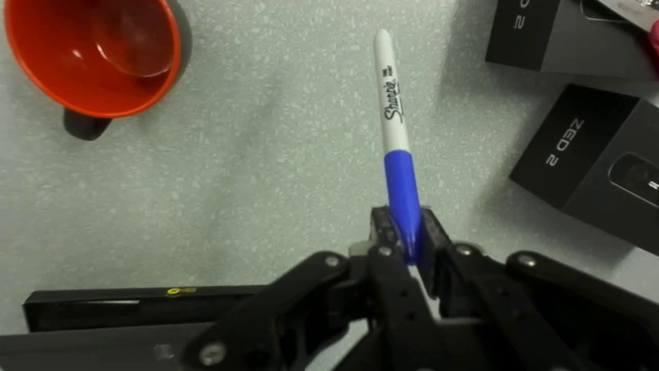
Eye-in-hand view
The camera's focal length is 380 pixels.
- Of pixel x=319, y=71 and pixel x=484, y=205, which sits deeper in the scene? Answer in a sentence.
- It would be pixel x=484, y=205.
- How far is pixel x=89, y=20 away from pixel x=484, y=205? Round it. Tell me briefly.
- Approximately 0.37 m.
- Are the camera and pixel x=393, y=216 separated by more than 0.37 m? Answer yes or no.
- No
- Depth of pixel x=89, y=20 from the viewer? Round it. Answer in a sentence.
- I'd estimate 0.27 m.
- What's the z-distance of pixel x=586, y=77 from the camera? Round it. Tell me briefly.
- Around 0.34 m.
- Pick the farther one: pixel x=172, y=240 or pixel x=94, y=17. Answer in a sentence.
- It's pixel x=172, y=240.
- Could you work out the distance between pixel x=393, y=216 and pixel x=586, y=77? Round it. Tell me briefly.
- approx 0.30 m
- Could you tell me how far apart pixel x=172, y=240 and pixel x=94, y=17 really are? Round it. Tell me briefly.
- Roughly 0.19 m in a straight line.
